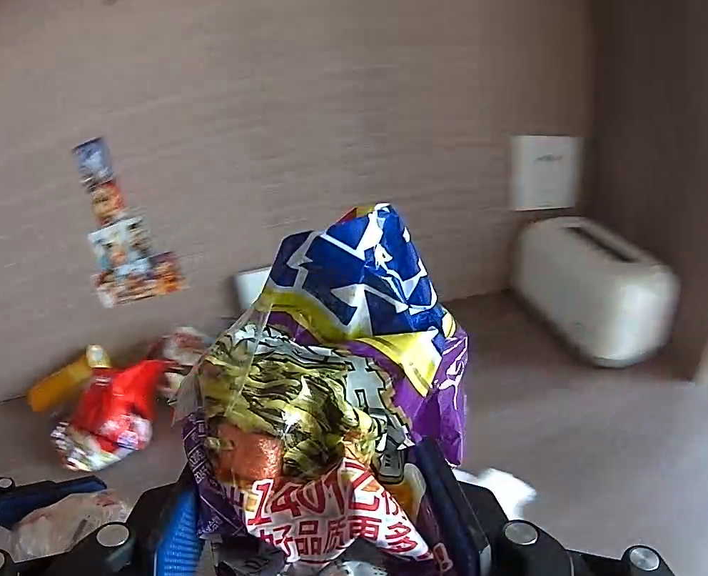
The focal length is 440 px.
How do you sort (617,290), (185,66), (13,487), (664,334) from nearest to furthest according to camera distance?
(13,487) → (185,66) → (617,290) → (664,334)

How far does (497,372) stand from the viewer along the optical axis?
379 mm

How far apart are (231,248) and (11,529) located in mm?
308

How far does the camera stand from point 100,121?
1.005ft

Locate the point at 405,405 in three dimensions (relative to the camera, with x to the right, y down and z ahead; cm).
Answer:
(1.2, 2.6, 9.6)

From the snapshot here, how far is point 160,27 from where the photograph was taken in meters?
0.287

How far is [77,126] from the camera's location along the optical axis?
30.1cm

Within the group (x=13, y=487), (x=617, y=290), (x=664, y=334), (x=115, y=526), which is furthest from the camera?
(x=664, y=334)

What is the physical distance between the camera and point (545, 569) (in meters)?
0.059

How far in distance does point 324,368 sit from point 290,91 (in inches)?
12.36

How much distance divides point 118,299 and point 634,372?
0.507 metres

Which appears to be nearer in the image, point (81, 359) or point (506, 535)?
point (506, 535)

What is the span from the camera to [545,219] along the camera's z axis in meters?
0.468

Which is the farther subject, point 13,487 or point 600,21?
point 600,21

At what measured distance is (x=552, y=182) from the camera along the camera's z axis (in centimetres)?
44.9

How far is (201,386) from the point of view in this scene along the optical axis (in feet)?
0.313

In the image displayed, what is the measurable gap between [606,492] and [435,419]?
245mm

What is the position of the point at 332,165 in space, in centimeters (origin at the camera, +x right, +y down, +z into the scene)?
(-1.8, -11.1, 38.5)

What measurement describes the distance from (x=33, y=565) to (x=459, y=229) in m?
0.447

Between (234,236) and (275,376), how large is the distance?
31.5cm

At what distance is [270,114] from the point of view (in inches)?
13.76

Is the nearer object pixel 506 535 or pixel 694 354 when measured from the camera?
pixel 506 535

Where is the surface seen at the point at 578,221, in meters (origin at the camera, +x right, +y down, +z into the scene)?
(0.254, -0.081, 0.447)
